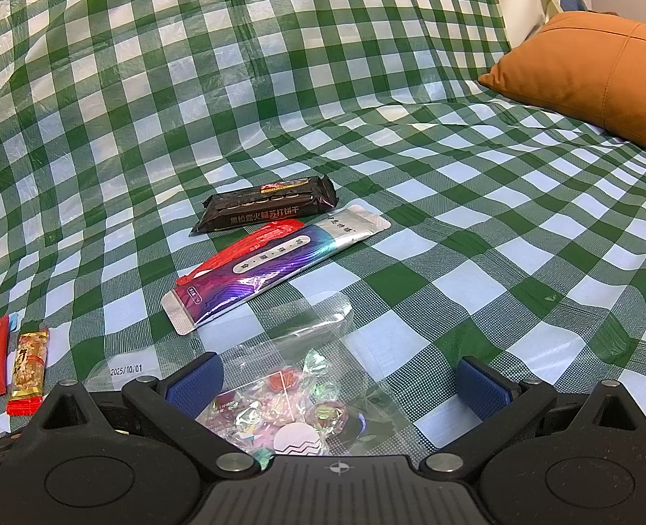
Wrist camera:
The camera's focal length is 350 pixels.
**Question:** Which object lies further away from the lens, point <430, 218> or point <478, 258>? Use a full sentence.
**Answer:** Of the pair point <430, 218> and point <478, 258>, the one farther out is point <430, 218>.

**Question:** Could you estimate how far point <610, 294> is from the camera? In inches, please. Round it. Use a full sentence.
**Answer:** From the lens, point <610, 294> is about 6 inches away.

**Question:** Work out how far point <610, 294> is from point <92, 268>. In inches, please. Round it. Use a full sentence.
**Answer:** From point <610, 294> to point <92, 268> it is 15 inches.

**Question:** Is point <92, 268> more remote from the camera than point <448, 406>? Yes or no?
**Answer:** Yes

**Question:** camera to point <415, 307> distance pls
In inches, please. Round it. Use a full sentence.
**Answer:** Point <415, 307> appears at a camera distance of 7 inches.

